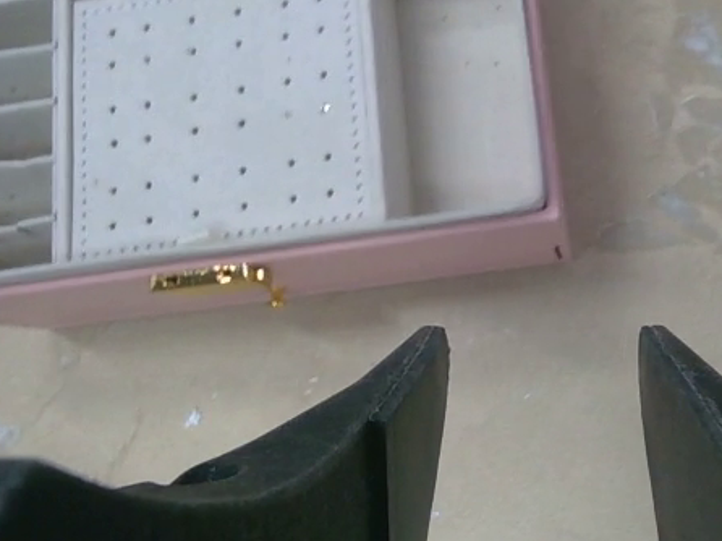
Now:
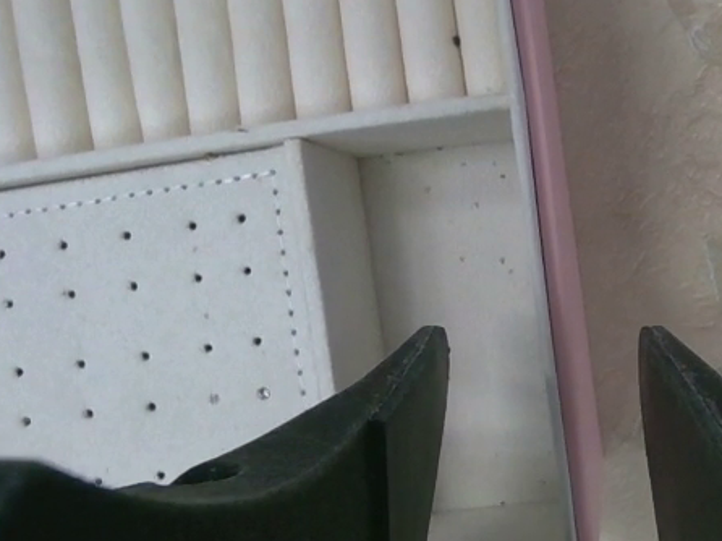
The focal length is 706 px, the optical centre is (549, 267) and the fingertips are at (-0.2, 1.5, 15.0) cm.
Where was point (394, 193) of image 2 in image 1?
[420, 22]
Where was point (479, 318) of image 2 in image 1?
[479, 100]
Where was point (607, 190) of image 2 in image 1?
[575, 60]
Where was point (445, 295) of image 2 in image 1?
[455, 89]
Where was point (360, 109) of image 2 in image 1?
out of view
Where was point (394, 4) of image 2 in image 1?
out of view
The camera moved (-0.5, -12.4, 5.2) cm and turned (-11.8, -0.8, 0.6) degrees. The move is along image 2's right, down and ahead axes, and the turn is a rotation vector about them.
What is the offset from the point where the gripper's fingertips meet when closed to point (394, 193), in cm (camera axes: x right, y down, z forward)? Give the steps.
Same point in image 1: (420, 22)
Lens distortion: small
Corrected for the turn = (420, 22) rotated by (11.8, 0.8, -0.6) degrees = (414, -154)
Disparity in y = -154 - 193 = -347 px
Pixels from centre = -154 - 267 = -421 px
Depth = (focal length · move down - pixels from centre · move ahead) / disparity = (706 · (-12.4) - (-421) · 5.2) / (-347) = (-8754.4 - (-2189.2)) / (-347) = -6565.2 / (-347) = 18.9 cm
Right of the camera = (x - centre x) · depth / focal length = (394 - 549) · 18.9 / 706 = -4.1 cm
Down from the camera = (y - centre y) · depth / focal length = (193 - 267) · 18.9 / 706 = -2.0 cm
From the fingertips = (right, down, depth) - fingertips = (-4.1, -2.0, 18.9) - (-0.2, 1.5, 15.0) = (-3.9, -3.5, 3.9) cm
Would the fingertips close on that exact spot? no
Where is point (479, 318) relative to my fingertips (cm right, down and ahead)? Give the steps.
Same point in image 1: (479, 100)
Lens distortion: small
Corrected for the turn = (479, 100) rotated by (11.8, 0.8, -0.6) degrees = (481, -63)
Disparity in y = -63 - 318 = -381 px
Pixels from centre = -63 - 267 = -330 px
Depth = (focal length · move down - pixels from centre · move ahead) / disparity = (706 · (-12.4) - (-330) · 5.2) / (-381) = (-8754.4 - (-1716)) / (-381) = -7038.4 / (-381) = 18.5 cm
Right of the camera = (x - centre x) · depth / focal length = (479 - 549) · 18.5 / 706 = -1.8 cm
Down from the camera = (y - centre y) · depth / focal length = (318 - 267) · 18.5 / 706 = 1.3 cm
From the fingertips = (right, down, depth) - fingertips = (-1.8, 1.3, 18.5) - (-0.2, 1.5, 15.0) = (-1.6, -0.2, 3.5) cm
Would the fingertips close on that exact spot? no
